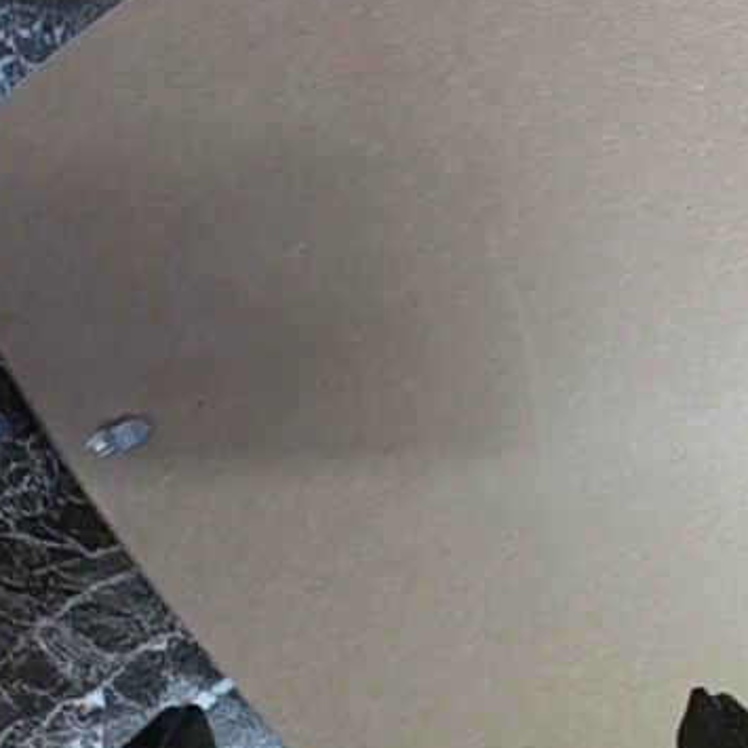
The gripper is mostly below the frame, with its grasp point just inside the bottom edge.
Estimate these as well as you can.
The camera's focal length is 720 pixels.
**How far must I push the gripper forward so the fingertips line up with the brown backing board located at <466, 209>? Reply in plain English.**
For the fingertips to be even with the brown backing board located at <466, 209>, the arm must advance 12.7 cm.

